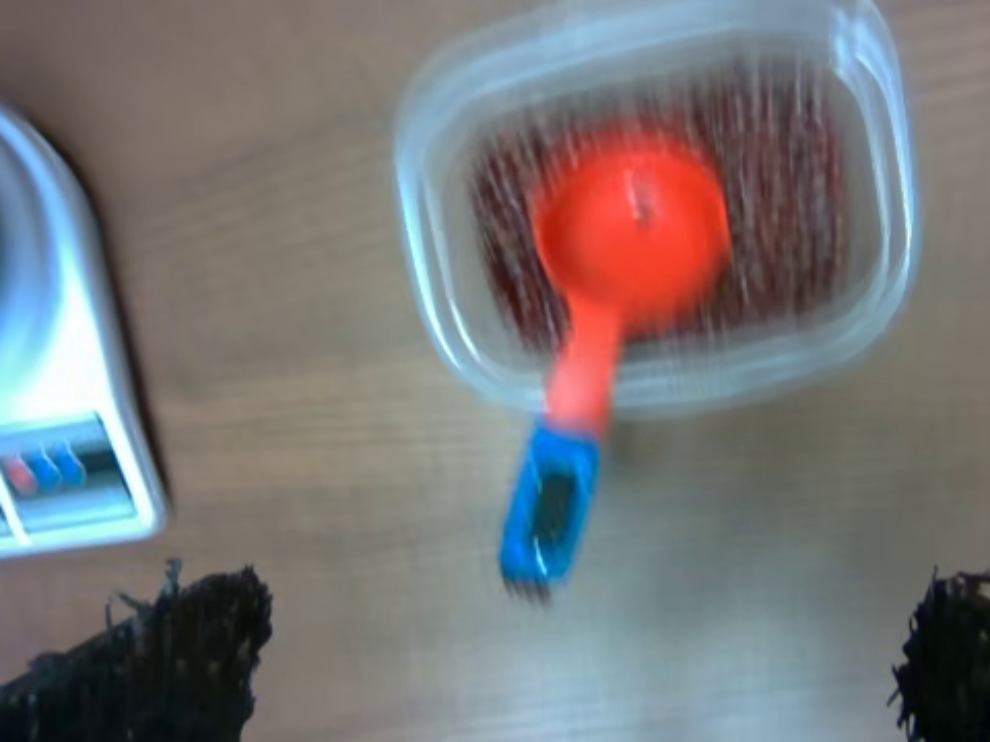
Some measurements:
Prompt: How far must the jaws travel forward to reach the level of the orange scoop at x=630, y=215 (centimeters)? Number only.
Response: 15.8

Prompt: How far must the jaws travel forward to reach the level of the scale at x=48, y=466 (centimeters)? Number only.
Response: 19.7

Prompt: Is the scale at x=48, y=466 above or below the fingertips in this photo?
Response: above

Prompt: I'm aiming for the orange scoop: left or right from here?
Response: right

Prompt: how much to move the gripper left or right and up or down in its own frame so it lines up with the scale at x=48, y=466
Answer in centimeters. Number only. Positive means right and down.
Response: -26.5, 10.5

